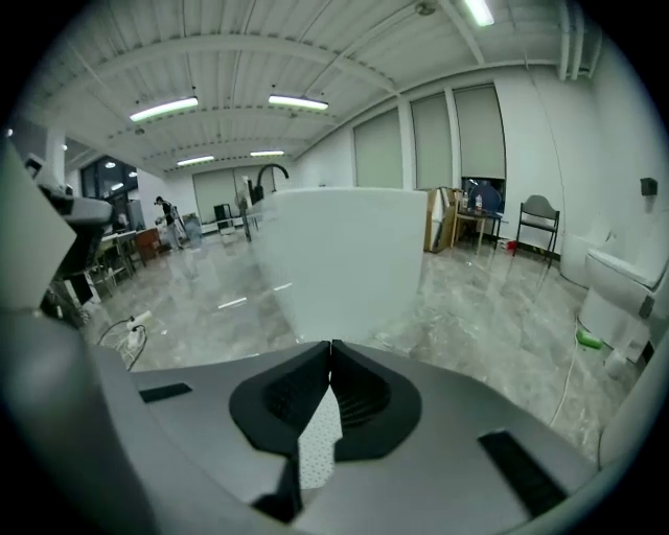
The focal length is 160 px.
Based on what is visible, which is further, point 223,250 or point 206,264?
point 223,250

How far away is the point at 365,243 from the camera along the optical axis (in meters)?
0.517

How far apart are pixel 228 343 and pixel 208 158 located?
613.6cm

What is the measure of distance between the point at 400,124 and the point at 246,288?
3868mm

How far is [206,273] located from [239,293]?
2.776 feet

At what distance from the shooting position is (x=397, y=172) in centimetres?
300.6

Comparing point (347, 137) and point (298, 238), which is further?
point (347, 137)

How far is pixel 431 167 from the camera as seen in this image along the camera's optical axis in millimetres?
2434

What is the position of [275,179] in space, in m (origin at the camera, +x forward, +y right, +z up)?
(5.321, -2.230, 3.231)

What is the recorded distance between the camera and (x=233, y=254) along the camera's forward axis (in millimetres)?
2095

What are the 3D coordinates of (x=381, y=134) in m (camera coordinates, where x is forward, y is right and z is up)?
(2.952, 1.072, 3.018)

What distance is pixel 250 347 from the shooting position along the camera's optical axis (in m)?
0.615

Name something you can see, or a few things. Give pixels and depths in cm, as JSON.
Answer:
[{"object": "bathtub", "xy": [340, 251], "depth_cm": 46.8}]

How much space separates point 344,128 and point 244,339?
5194 millimetres

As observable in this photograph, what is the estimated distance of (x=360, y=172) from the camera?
3.865 metres

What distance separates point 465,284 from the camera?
915 millimetres

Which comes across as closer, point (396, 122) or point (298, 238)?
point (298, 238)

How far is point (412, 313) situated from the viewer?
74.3 centimetres
